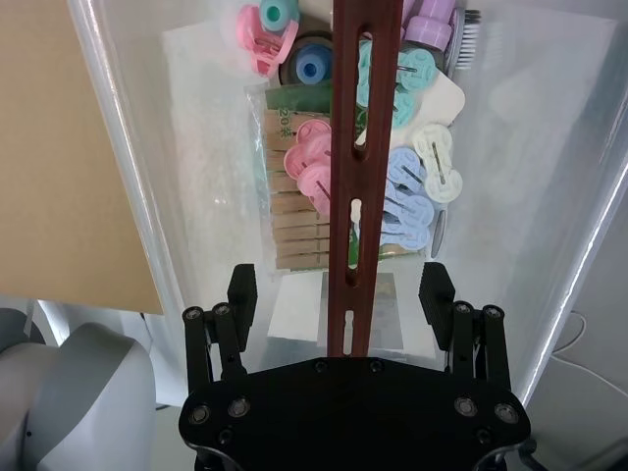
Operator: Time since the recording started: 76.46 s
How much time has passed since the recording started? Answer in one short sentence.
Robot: 76.46 s have passed since the recording started.
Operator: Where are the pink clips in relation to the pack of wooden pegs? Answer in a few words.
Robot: On top of the pack
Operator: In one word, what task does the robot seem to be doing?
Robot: Picking
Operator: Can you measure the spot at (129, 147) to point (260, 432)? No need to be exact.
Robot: Approx. 31 centimetres.
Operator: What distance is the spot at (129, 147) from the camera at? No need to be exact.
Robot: Approx. 34 centimetres.
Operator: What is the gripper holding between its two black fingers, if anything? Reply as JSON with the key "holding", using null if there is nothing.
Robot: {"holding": null}
